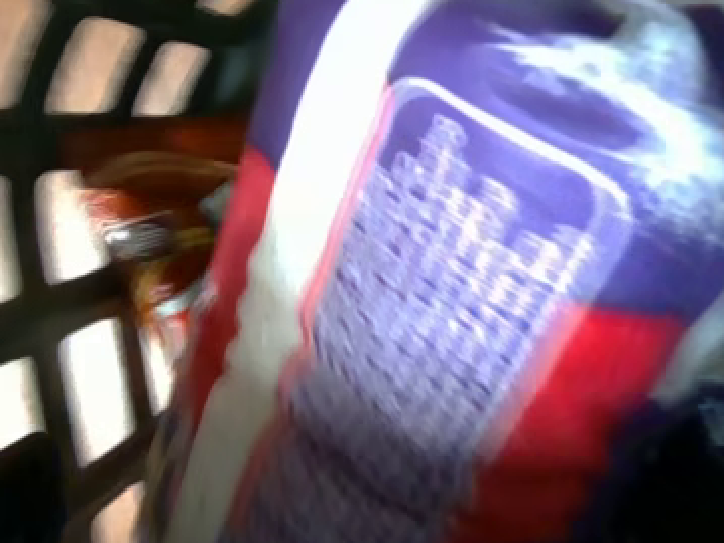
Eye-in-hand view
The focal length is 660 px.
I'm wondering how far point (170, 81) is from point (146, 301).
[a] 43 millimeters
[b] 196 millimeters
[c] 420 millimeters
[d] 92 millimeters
[a] 43 millimeters
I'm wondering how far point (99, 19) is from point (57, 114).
17 millimeters
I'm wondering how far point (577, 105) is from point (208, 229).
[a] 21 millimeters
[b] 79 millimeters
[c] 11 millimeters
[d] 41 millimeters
[b] 79 millimeters
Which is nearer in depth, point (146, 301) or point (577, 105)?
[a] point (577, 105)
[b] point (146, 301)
[a] point (577, 105)
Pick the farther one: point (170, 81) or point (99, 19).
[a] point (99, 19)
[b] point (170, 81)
[b] point (170, 81)
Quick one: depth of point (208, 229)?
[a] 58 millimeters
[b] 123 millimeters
[b] 123 millimeters
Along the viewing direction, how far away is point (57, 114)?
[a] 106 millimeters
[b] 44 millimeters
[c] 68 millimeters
[a] 106 millimeters
